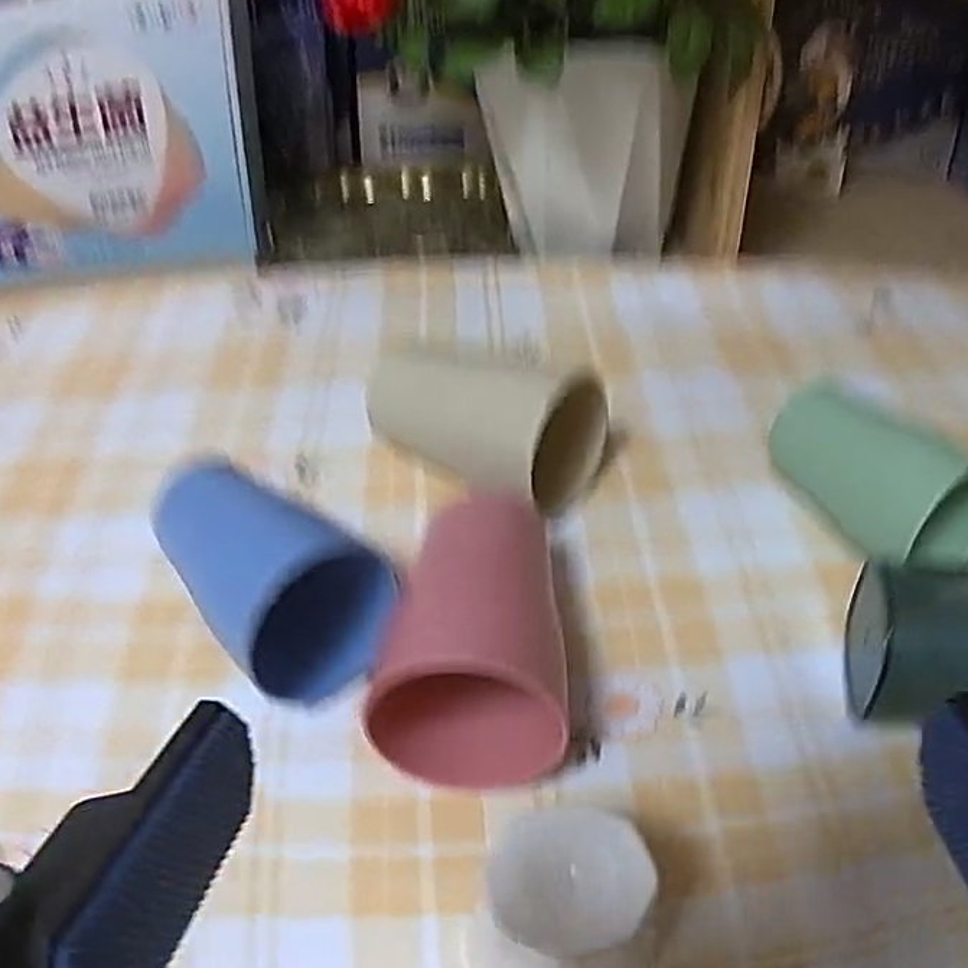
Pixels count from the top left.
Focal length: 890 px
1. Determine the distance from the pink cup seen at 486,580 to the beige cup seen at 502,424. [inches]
Around 4 inches.
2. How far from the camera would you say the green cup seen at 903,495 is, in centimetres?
Around 37 centimetres.
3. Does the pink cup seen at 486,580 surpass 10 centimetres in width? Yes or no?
No.
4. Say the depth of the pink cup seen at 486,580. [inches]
Around 12 inches.
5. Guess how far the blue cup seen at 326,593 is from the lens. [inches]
Around 15 inches.
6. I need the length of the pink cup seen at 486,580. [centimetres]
Around 11 centimetres.
